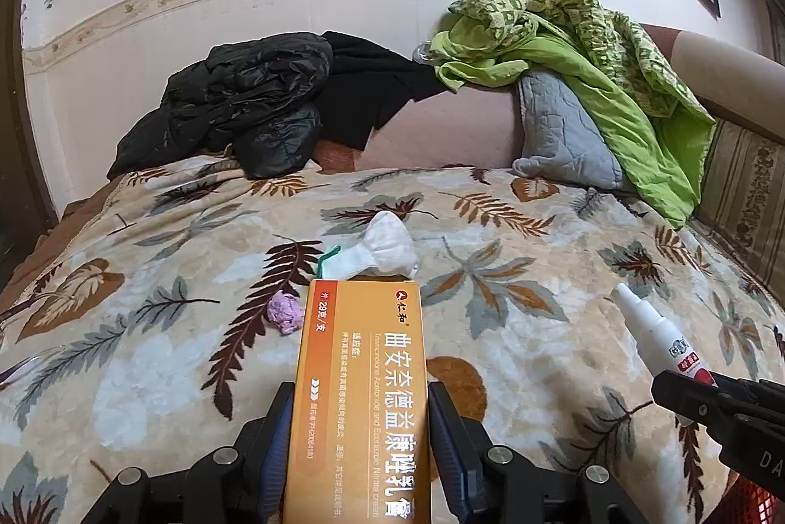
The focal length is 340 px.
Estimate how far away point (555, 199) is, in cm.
49.9
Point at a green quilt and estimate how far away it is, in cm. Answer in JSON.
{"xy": [600, 65], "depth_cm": 51.9}
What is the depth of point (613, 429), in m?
0.173
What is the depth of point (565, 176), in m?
0.564
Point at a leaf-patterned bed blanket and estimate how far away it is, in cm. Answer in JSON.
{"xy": [529, 333], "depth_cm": 25.5}
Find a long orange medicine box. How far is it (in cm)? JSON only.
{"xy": [363, 405], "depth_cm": 10.7}
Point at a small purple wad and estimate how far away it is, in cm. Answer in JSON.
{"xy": [286, 313], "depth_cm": 25.4}
